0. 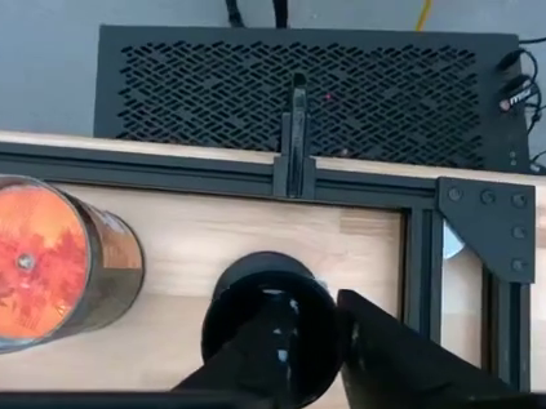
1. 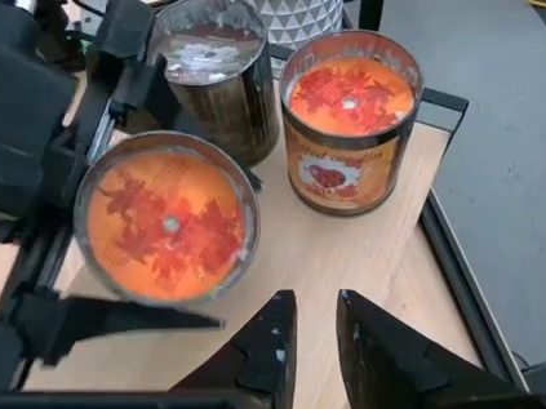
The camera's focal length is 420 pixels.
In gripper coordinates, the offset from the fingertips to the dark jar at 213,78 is 45 mm to the left, 56 mm up and 154 mm forward.
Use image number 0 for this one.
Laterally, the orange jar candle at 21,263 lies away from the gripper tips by 114 mm to the left.
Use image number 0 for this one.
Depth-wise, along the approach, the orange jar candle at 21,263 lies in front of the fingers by 58 mm.
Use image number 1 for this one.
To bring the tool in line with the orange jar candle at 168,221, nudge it left.
